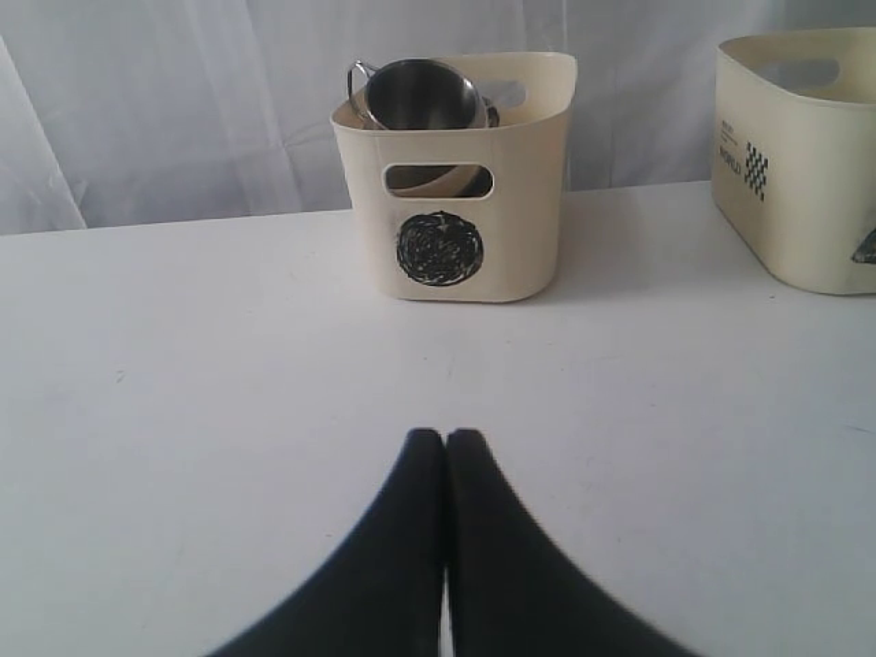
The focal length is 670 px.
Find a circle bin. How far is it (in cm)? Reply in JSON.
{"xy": [487, 247], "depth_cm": 49.2}
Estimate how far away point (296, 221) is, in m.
0.713
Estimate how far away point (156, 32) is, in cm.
71.2
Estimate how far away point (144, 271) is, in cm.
64.1
